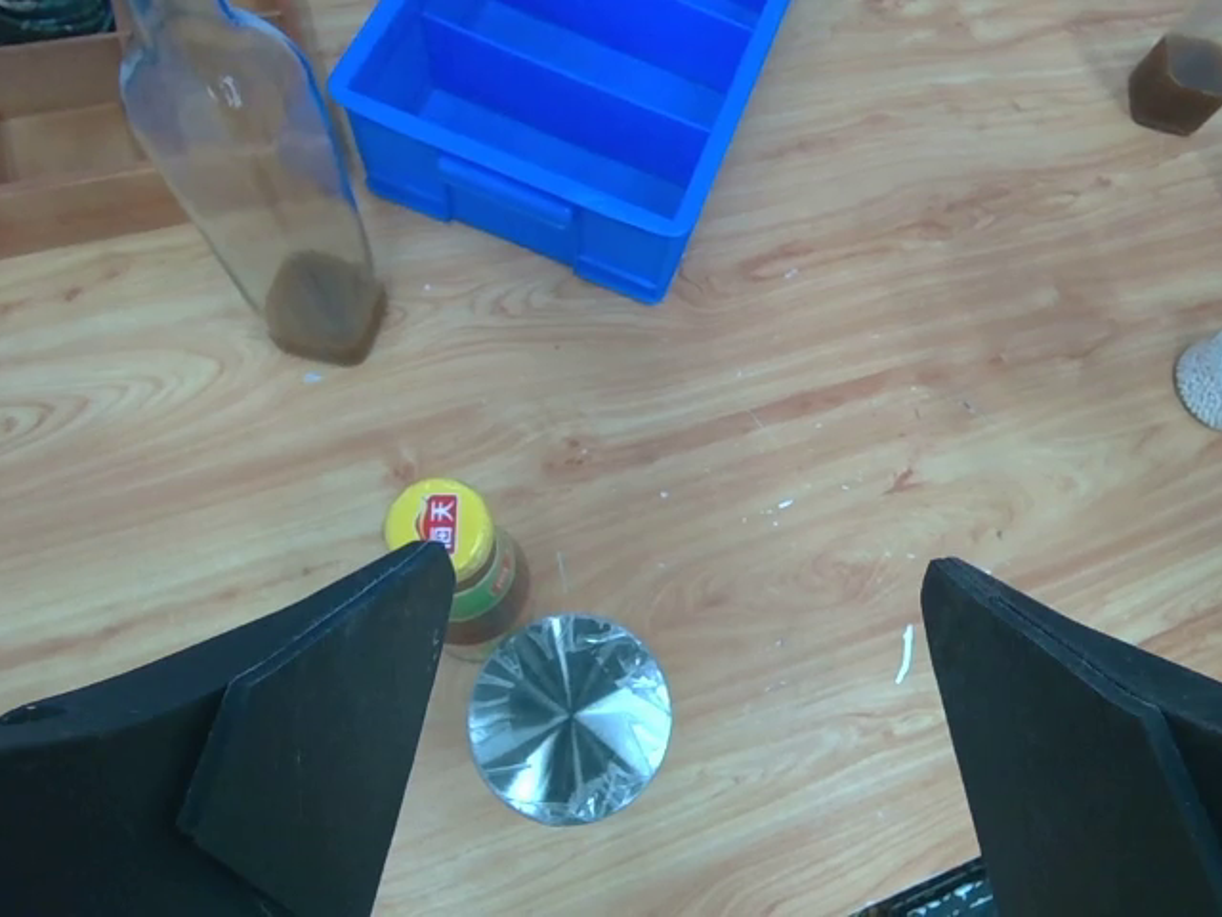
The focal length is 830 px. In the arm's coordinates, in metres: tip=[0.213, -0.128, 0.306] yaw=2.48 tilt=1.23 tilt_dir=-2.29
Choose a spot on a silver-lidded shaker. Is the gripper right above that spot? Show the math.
Silver-lidded shaker: at (569, 717)
Spot straight below the gripper: (619, 663)
Offset right in the image ~ -0.016 m
Offset up in the image ~ -0.019 m
Image right, in the arm's axes = (cos(yaw), sin(yaw)) = (cos(2.48), sin(2.48)) = (-0.789, 0.614)
Image up, in the arm's axes = (-sin(yaw), cos(yaw)) = (-0.614, -0.789)
Move = offset right * image right + offset up * image up = -0.016 * (-0.789, 0.614) + (-0.019) * (-0.614, -0.789) = (0.024, 0.005) m
Target = tip + move = (0.213, -0.128) + (0.024, 0.005) = (0.237, -0.123) m
Length of the move = sqrt(0.024**2 + 0.005**2) = 0.025 m
Lined up (within 0.02 m)? 0.025 >= 0.02, so no
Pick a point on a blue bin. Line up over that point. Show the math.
Blue bin: at (550, 96)
Spot straight below the gripper: (619, 663)
Offset right in the image ~ -0.049 m
Offset up in the image ~ 0.337 m
Image right, in the arm's axes = (cos(yaw), sin(yaw)) = (cos(2.48), sin(2.48)) = (-0.789, 0.614)
Image up, in the arm's axes = (-sin(yaw), cos(yaw)) = (-0.614, -0.789)
Move = offset right * image right + offset up * image up = -0.049 * (-0.789, 0.614) + 0.337 * (-0.614, -0.789) = (-0.168, -0.296) m
Target = tip + move = (0.213, -0.128) + (-0.168, -0.296) = (0.045, -0.424) m
Length of the move = sqrt((-0.168)**2 + (-0.296)**2) = 0.340 m
Already lined up (within 0.02 m)? 0.340 >= 0.02, so no
